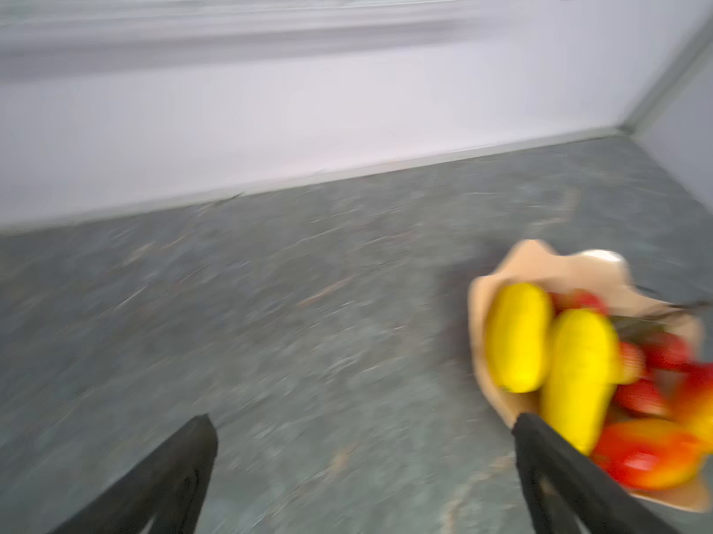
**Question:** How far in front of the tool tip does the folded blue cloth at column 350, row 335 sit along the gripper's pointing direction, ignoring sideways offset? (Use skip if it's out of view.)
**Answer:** skip

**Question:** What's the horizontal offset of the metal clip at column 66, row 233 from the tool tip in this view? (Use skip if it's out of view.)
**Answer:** skip

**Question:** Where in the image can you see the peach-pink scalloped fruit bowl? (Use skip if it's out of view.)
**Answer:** column 527, row 264

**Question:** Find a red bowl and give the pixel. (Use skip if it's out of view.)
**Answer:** skip

